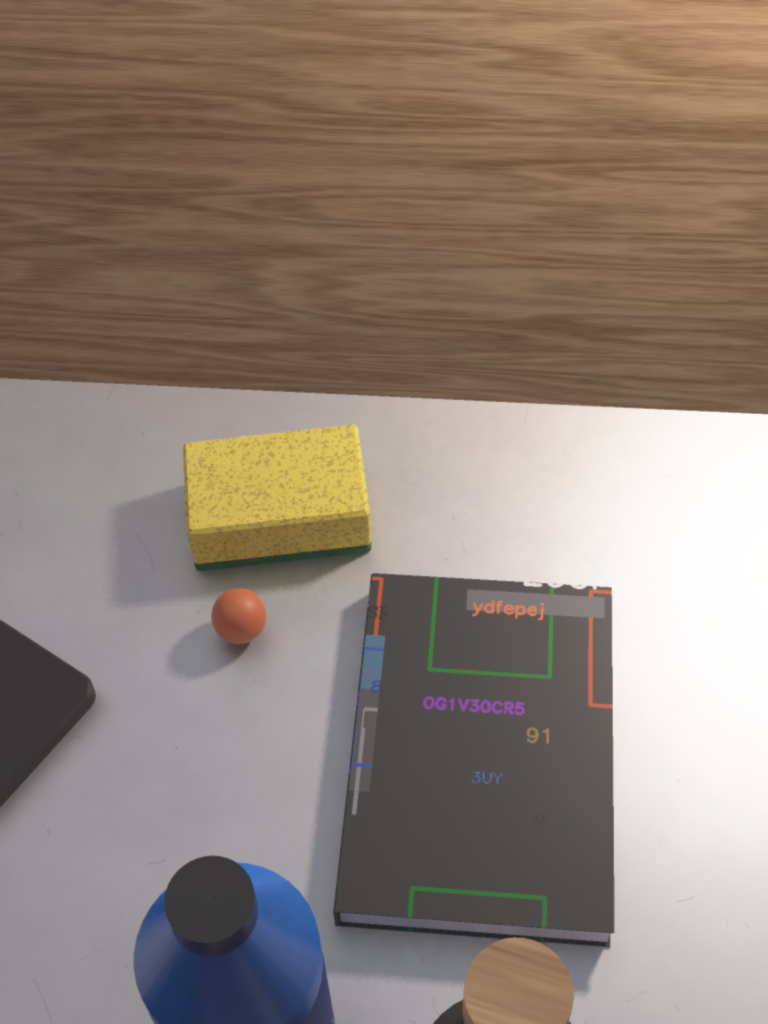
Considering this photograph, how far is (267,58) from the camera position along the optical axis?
3.067 ft

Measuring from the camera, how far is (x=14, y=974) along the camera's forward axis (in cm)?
62.9

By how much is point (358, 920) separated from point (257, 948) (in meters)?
0.156

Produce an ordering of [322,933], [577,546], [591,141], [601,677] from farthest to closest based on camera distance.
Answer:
[591,141]
[577,546]
[601,677]
[322,933]

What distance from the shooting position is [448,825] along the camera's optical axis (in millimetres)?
646

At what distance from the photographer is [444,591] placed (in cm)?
72.1

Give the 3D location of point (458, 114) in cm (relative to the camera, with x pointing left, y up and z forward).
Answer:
(-5.0, 26.7, 95.8)

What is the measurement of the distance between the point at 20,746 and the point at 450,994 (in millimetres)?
233

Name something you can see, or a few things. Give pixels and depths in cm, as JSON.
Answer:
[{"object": "ball", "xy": [238, 616], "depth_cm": 70.6}, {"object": "sponge", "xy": [276, 498], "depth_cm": 73.6}]

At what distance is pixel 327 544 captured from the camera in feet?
2.449

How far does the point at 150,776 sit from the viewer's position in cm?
68.4

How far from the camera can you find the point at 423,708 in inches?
26.84

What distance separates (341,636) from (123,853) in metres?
0.152

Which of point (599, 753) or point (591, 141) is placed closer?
point (599, 753)

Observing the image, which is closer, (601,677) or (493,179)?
(601,677)

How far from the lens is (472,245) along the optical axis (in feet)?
3.452

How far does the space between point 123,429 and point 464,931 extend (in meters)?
0.347

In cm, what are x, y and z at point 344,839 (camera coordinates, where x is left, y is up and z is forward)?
(1.8, -14.8, 64.4)
